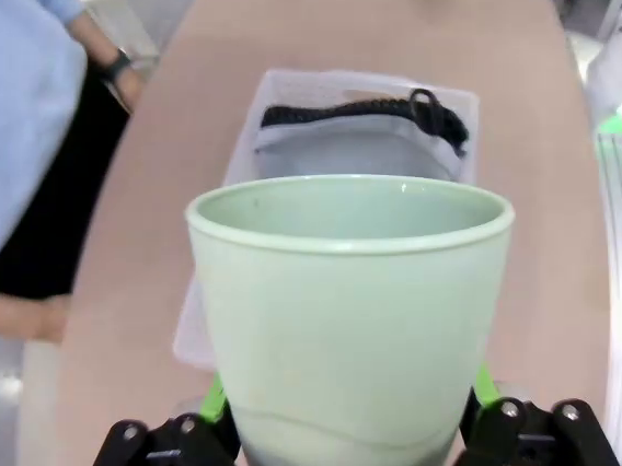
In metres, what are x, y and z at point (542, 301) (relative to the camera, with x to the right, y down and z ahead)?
(0.221, 0.065, 0.332)

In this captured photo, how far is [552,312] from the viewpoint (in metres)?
0.326

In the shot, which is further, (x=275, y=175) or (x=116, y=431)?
(x=275, y=175)

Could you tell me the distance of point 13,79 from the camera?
0.327 m

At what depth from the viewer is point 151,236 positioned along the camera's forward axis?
42.6 centimetres

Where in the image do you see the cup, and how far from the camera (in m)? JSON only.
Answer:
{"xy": [349, 328], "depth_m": 0.075}

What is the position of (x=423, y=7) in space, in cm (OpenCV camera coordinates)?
(16.4, -33.4, 50.5)

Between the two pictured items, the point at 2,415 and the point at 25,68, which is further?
the point at 2,415

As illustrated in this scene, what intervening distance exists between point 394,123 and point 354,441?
0.908 ft

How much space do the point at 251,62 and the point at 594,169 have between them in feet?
1.491

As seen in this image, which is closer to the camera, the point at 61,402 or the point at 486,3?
the point at 61,402

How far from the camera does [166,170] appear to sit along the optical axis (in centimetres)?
45.6

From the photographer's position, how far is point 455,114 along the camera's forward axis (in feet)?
1.037

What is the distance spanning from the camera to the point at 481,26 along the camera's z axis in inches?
18.70

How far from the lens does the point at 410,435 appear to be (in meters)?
0.090

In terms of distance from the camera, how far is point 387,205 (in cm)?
14.1

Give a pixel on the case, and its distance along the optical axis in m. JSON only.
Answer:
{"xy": [352, 148], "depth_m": 0.343}

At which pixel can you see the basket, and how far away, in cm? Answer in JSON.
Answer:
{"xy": [250, 130], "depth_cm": 36.8}

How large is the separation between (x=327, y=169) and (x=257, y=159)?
6.8 centimetres

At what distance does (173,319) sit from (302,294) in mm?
351
